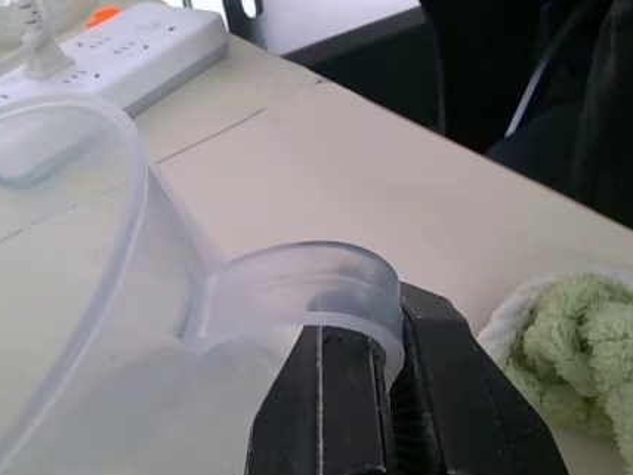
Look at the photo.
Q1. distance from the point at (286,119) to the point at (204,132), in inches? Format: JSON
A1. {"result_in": 1.8}

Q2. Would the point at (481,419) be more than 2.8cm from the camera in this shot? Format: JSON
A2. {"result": true}

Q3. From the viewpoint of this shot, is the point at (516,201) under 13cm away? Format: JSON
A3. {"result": false}

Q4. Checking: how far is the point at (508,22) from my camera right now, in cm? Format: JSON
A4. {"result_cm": 87.3}

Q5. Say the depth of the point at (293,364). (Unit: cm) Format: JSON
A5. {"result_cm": 7.1}

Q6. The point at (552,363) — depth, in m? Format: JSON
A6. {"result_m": 0.164}

